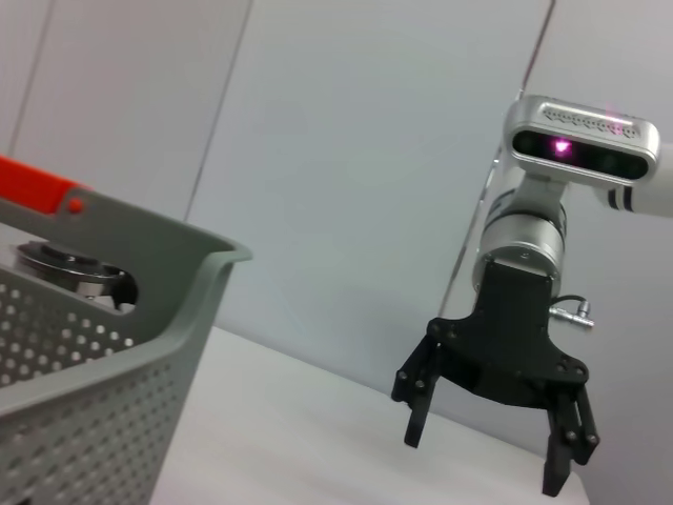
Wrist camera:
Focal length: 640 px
depth of the surface at (469, 309) (cm) = 81.6
depth of the surface at (367, 374) (cm) = 85.3
depth of the surface at (200, 340) (cm) = 30.6
